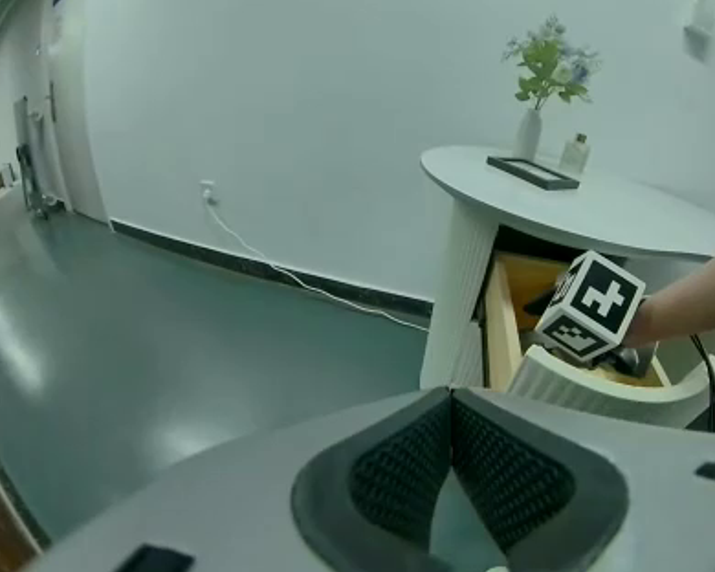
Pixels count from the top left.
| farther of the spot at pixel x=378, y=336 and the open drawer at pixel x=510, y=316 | the spot at pixel x=378, y=336 |
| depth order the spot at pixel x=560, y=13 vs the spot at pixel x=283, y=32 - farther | the spot at pixel x=283, y=32 |
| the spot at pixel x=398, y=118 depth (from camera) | 764 mm |
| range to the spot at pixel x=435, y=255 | 1002 mm |
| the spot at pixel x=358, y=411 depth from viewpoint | 95 mm |
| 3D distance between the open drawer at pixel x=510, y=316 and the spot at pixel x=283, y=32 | 1074 mm |
